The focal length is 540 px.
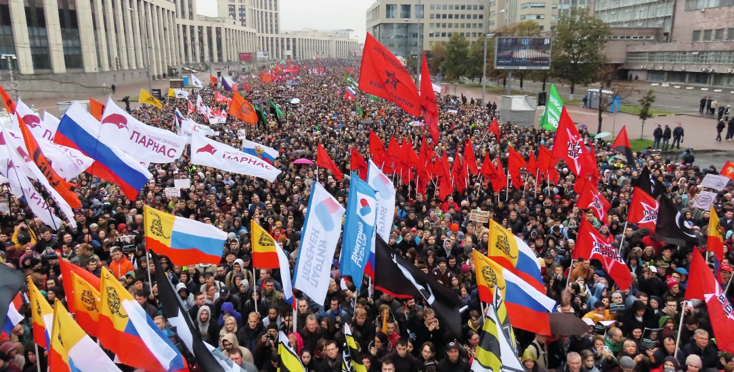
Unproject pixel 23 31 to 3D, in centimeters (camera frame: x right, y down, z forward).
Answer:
(-2791, -1254, 4422)

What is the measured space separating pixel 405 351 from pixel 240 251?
14.2 feet

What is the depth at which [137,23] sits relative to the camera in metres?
65.4

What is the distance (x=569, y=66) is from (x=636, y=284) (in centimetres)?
4134

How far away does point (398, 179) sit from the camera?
47.6 feet

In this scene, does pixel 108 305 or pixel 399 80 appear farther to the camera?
pixel 399 80

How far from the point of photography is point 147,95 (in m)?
24.6

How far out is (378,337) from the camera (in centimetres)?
607

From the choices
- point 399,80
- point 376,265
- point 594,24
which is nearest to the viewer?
point 376,265

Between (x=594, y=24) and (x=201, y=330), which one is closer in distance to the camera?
(x=201, y=330)

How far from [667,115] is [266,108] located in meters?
24.2

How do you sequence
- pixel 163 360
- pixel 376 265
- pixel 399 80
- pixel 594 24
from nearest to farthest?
pixel 163 360 < pixel 376 265 < pixel 399 80 < pixel 594 24

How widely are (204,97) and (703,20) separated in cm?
4964

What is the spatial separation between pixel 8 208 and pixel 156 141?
332 cm

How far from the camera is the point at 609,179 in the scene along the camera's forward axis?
14016 mm

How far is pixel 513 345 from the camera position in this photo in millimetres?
4867

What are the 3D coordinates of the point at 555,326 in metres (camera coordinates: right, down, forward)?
(2.04, 1.52, 5.89)

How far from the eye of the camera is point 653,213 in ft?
29.4

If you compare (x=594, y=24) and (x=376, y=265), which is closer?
(x=376, y=265)

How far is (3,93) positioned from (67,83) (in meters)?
40.3

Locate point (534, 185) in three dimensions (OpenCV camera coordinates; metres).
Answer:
(4.19, -0.02, 13.60)

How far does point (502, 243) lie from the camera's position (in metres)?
6.78

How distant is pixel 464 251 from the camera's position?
8859 mm
